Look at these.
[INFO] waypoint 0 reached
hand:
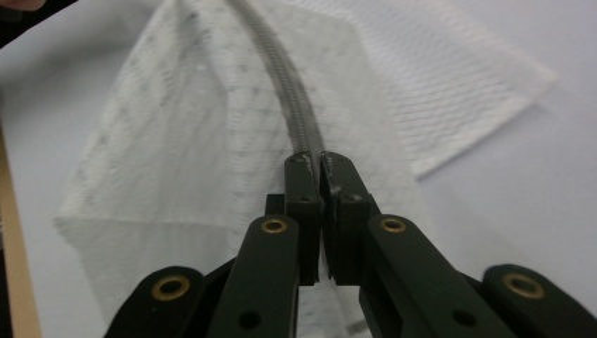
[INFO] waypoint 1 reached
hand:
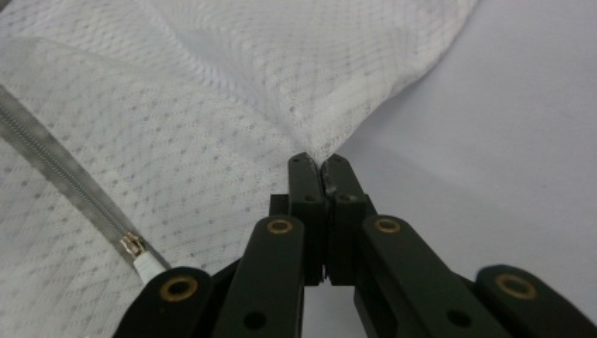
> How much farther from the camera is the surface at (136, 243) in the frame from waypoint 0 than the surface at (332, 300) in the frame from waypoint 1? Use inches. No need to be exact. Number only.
3
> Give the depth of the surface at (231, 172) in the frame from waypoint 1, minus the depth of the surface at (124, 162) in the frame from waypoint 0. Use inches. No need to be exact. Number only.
-3
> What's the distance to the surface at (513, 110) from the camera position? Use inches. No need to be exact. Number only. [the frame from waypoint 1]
5
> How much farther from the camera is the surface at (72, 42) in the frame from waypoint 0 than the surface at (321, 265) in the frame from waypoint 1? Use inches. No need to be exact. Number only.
10
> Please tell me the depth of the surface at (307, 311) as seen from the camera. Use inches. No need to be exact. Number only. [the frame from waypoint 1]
5
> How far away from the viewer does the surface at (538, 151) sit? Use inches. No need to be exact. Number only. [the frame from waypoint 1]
5
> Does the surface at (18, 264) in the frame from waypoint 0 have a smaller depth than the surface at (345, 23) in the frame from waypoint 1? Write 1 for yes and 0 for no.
0
